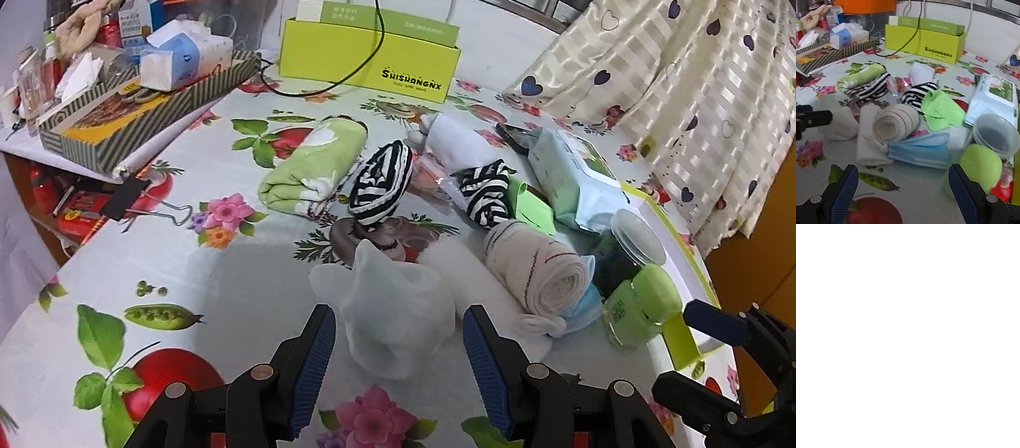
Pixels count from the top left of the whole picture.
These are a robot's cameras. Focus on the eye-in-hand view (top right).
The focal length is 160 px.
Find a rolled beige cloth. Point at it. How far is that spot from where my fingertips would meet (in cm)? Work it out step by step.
Where the fingertips would meet: pixel (904, 169), depth ≈ 12.9 cm
Rolled beige cloth: pixel (895, 123), depth ≈ 18.6 cm
Ahead = object depth - fingertip depth = 18.6 - 12.9 = 5.7 cm
Right of the fingertips ≈ -0.9 cm
Down from the fingertips ≈ -3.9 cm
Total distance = √(ahead² + right² + down²) = √(5.7² + (-0.9)² + (-3.9)²) = 7.0 cm
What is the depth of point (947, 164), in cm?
19.8
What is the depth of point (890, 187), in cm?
18.6
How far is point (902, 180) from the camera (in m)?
0.194
